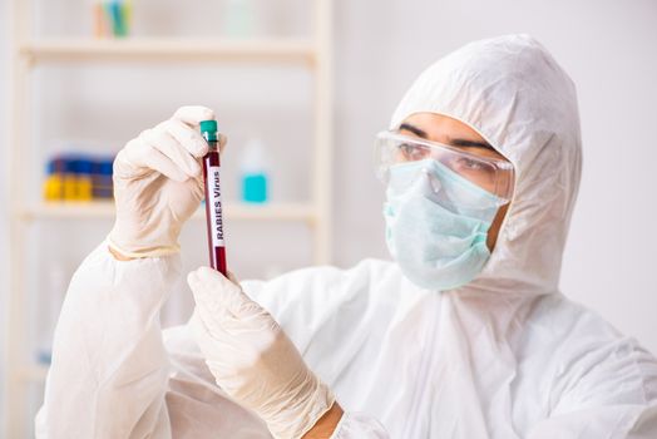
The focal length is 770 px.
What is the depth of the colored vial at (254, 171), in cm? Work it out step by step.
Edges: (255, 138), (254, 203)
Physical span ≈ 18.9 cm
Span in the image = √((255 − 254)² + (203 − 138)²) = 65 px
Depth = focal length × physical span ÷ span in the image = 770 × 18.9 ÷ 65 = 223.9 cm
